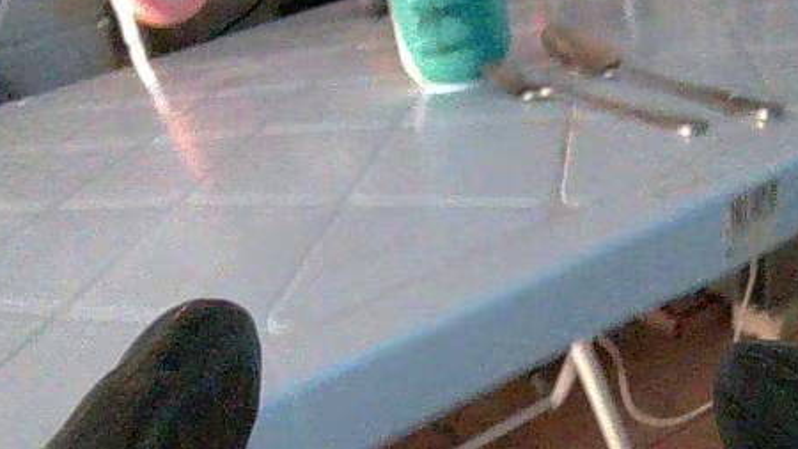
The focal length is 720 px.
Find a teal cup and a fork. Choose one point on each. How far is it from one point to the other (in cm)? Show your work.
Teal cup: pixel (449, 0), depth ≈ 45.0 cm
Fork: pixel (587, 98), depth ≈ 42.1 cm
Offset in the image plane ≈ 10.6 cm
Depth offset = 45.0 − 42.1 = 2.9 cm
Straight-line distance = √(offset in the image plane² + depth offset²) = √(10.6² + 2.9²) = 11.0 cm
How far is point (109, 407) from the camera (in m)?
0.073
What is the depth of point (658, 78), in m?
0.426
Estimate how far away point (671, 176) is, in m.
0.324
